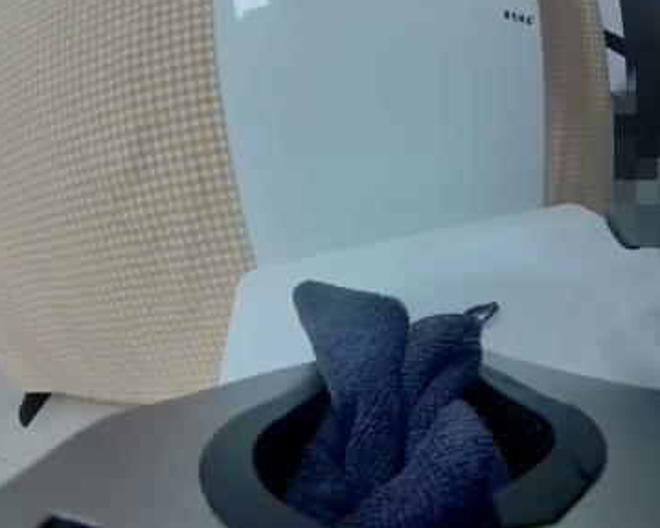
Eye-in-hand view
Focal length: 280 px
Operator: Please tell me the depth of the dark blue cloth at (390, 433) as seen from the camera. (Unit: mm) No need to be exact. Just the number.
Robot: 74
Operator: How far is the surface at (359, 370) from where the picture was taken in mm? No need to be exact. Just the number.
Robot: 80
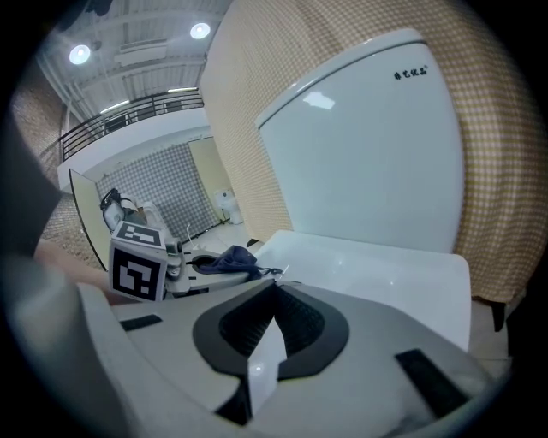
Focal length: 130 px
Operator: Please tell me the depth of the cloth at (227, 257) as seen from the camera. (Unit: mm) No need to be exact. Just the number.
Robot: 200
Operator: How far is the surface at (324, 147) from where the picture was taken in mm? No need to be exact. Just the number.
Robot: 183
